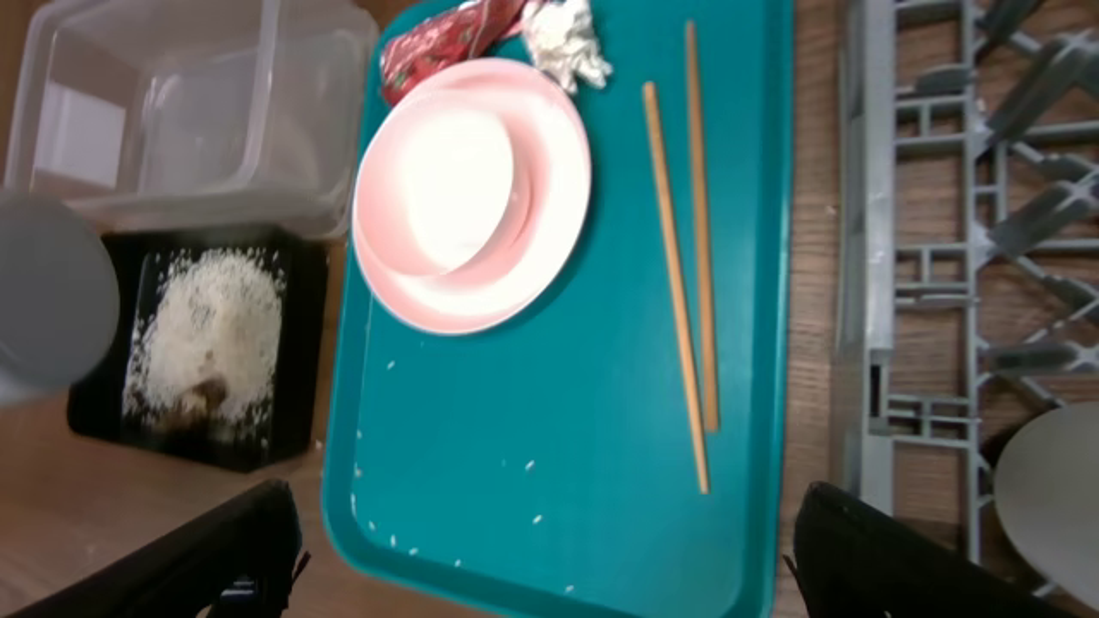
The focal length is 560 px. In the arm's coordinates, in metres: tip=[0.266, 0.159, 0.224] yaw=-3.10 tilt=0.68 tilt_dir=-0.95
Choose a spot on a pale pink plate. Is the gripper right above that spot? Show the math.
Pale pink plate: at (455, 302)
Going straight down, the gripper lands at: (716, 418)
Error right in the picture ≈ -0.165 m
Error up in the picture ≈ 0.071 m
Picture right, in the arm's axes = (cos(yaw), sin(yaw)) = (cos(-3.10), sin(-3.10)) = (-0.999, -0.042)
Picture up, in the arm's axes = (-sin(yaw), cos(yaw)) = (0.042, -0.999)
Move = error right · picture right + error up · picture up = -0.165 · (-0.999, -0.042) + 0.071 · (0.042, -0.999) = (0.168, -0.064) m
New position = tip + move = (0.266, 0.159) + (0.168, -0.064) = (0.434, 0.095) m
Length of the move = √(0.168² + (-0.064)²) = 0.180 m
Lined up (within 0.02 m)? 0.180 ≥ 0.02, so no
